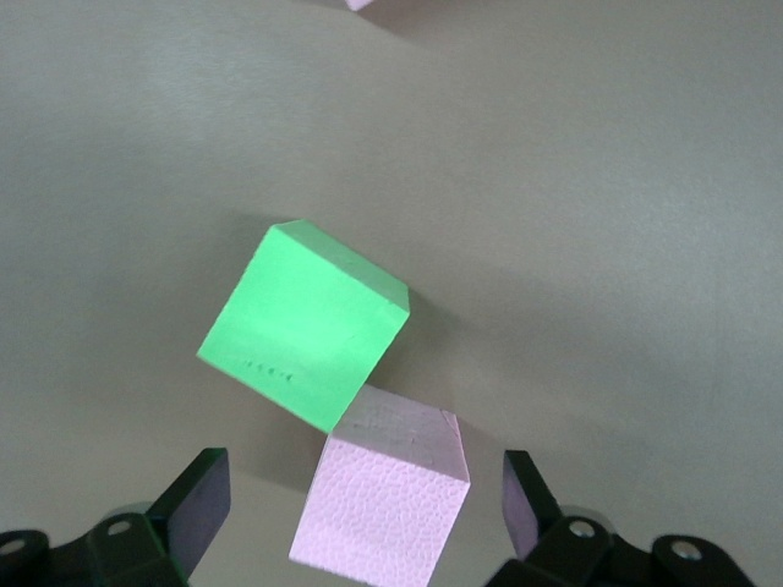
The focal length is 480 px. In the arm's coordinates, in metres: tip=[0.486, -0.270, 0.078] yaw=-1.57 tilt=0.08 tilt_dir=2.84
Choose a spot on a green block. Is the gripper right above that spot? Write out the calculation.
Green block: pixel (311, 317)
Where the gripper would land: (372, 436)
Gap right in the picture ~ -0.021 m
Gap up in the picture ~ 0.052 m
Picture right, in the arm's axes = (cos(yaw), sin(yaw)) = (cos(-1.57), sin(-1.57)) = (0.001, -1.000)
Picture up, in the arm's axes = (-sin(yaw), cos(yaw)) = (1.000, 0.001)
Move = gap right * picture right + gap up * picture up = -0.021 * (0.001, -1.000) + 0.052 * (1.000, 0.001) = (0.052, 0.021) m
New position = tip + move = (0.486, -0.270) + (0.052, 0.021) = (0.538, -0.249) m
Length of the move = sqrt(0.052**2 + 0.021**2) = 0.056 m
Lined up (within 0.02 m)? 0.056 >= 0.02, so no
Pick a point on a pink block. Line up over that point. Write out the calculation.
Pink block: pixel (389, 486)
Where the gripper would land: (372, 436)
Gap right in the picture ~ 0.007 m
Gap up in the picture ~ -0.017 m
Picture right, in the arm's axes = (cos(yaw), sin(yaw)) = (cos(-1.57), sin(-1.57)) = (0.001, -1.000)
Picture up, in the arm's axes = (-sin(yaw), cos(yaw)) = (1.000, 0.001)
Move = gap right * picture right + gap up * picture up = 0.007 * (0.001, -1.000) + (-0.017) * (1.000, 0.001) = (-0.017, -0.007) m
New position = tip + move = (0.486, -0.270) + (-0.017, -0.007) = (0.469, -0.277) m
Length of the move = sqrt((-0.017)**2 + (-0.007)**2) = 0.018 m
Lined up already (within 0.02 m)? 0.018 < 0.02, so yes
